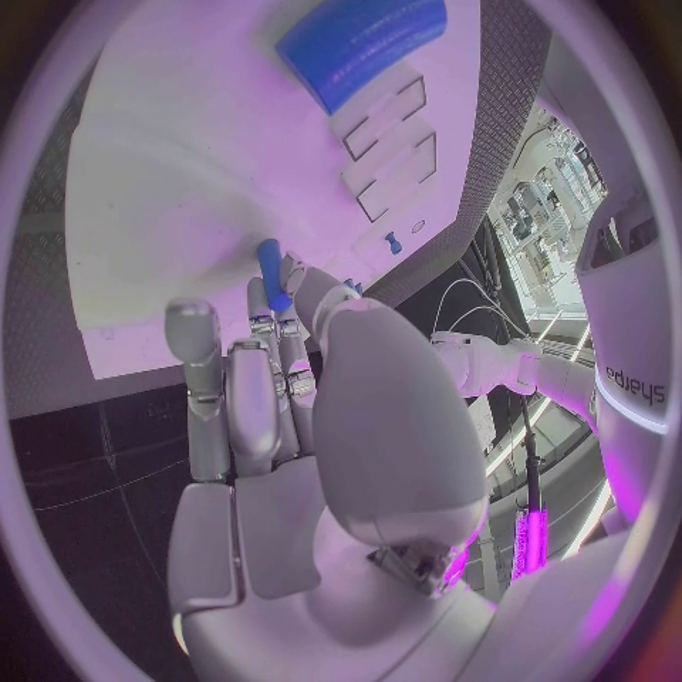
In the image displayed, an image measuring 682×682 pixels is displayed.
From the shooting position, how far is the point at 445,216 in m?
0.247

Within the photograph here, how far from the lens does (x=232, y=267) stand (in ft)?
0.444

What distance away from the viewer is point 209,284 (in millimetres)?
135

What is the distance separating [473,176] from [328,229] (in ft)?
0.728

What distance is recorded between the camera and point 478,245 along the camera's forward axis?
64.4cm

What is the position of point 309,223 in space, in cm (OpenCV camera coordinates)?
(-2.0, -7.5, 14.3)

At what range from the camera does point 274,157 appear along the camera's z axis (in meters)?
0.084

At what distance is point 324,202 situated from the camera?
0.132m

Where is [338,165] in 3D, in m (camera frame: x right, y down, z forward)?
(0.003, -0.094, 0.109)

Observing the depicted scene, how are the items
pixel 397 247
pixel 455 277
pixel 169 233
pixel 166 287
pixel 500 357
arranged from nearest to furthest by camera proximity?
pixel 169 233
pixel 166 287
pixel 397 247
pixel 500 357
pixel 455 277

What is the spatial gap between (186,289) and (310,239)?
0.358ft

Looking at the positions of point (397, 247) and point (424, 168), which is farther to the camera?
point (397, 247)

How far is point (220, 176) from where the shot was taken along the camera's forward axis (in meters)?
0.076

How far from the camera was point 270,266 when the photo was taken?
0.398ft

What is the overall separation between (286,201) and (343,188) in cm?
4.5

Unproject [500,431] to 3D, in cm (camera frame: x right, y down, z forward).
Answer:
(111.0, 48.8, 93.4)

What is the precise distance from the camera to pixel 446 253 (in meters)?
0.442

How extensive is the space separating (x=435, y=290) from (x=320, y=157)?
764 mm

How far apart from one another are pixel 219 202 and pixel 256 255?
0.176 ft

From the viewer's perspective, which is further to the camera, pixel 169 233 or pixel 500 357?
pixel 500 357

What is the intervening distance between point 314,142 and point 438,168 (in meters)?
0.135

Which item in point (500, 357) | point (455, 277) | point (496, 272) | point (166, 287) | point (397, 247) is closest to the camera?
point (166, 287)

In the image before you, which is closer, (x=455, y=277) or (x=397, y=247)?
(x=397, y=247)
